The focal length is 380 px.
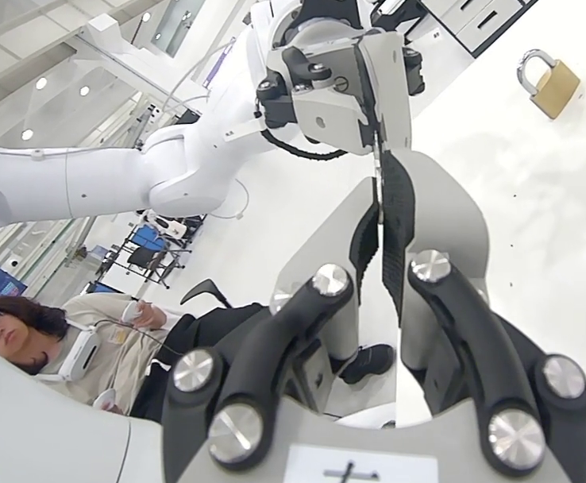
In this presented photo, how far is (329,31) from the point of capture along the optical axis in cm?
21.6

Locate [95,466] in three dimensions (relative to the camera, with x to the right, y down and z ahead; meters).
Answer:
(-0.182, 0.207, 0.401)

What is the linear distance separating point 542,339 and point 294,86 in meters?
0.229

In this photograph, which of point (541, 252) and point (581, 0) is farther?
point (581, 0)

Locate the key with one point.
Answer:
(375,156)

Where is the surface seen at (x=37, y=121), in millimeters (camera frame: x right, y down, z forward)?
(-3398, -1586, 5251)

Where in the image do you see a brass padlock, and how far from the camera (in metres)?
(552, 85), 0.289 metres

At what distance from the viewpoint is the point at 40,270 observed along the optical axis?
16.362 feet

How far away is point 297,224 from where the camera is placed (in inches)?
130.73

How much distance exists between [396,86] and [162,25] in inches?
258.88

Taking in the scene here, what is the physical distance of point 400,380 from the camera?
357mm

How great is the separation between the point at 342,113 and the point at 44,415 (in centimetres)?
41.8

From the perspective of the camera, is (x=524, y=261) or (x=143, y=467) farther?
(x=143, y=467)

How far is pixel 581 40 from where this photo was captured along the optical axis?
0.308m

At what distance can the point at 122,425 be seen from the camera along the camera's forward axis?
463 millimetres

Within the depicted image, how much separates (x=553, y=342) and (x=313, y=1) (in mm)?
277

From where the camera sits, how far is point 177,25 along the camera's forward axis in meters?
5.545

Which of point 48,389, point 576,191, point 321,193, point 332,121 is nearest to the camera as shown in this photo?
point 332,121

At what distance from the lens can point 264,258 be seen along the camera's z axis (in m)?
3.550
